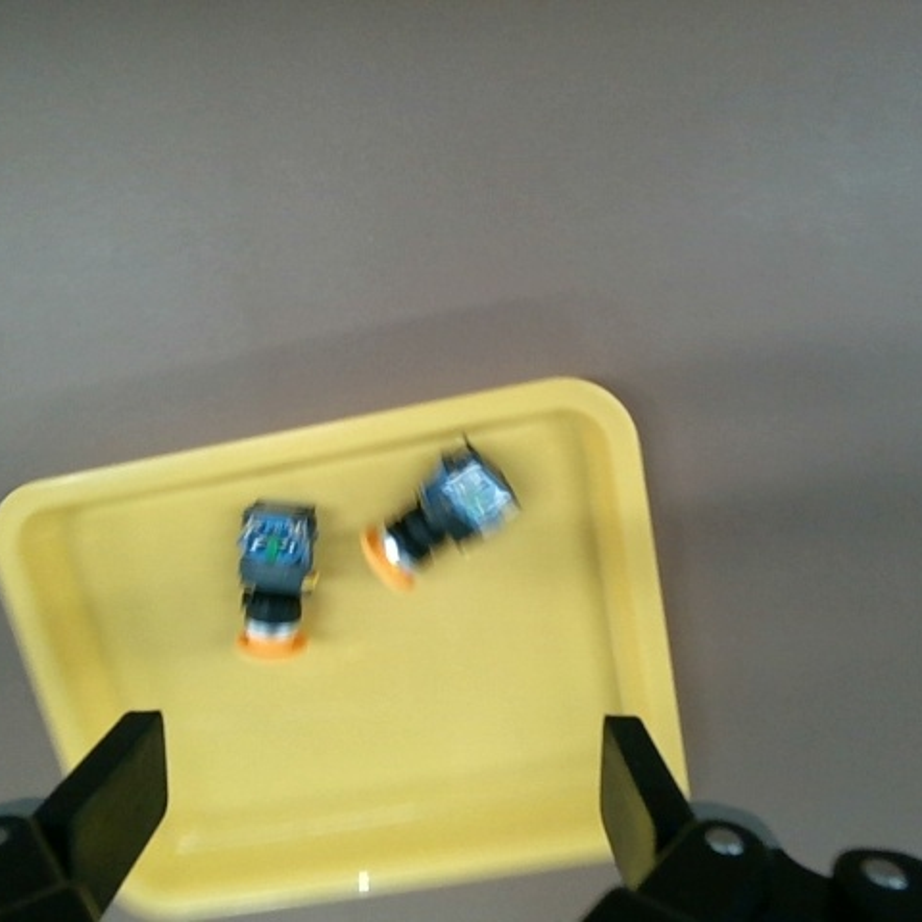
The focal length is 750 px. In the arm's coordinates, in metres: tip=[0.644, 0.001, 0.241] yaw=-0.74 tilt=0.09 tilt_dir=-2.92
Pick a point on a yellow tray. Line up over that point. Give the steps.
Yellow tray: at (421, 750)
Where the gripper would land: (436, 508)
Error right in the image ~ -0.012 m
Error up in the image ~ -0.154 m
Image right, in the arm's axes = (cos(yaw), sin(yaw)) = (cos(-0.74), sin(-0.74)) = (0.738, -0.674)
Image up, in the arm's axes = (-sin(yaw), cos(yaw)) = (0.674, 0.738)
Move = error right * image right + error up * image up = -0.012 * (0.738, -0.674) + (-0.154) * (0.674, 0.738) = (-0.113, -0.106) m
Target = tip + move = (0.644, 0.001) + (-0.113, -0.106) = (0.531, -0.105) m
Length of the move = sqrt((-0.113)**2 + (-0.106)**2) = 0.155 m
Lined up to begin with (within 0.02 m)? 0.155 >= 0.02, so no
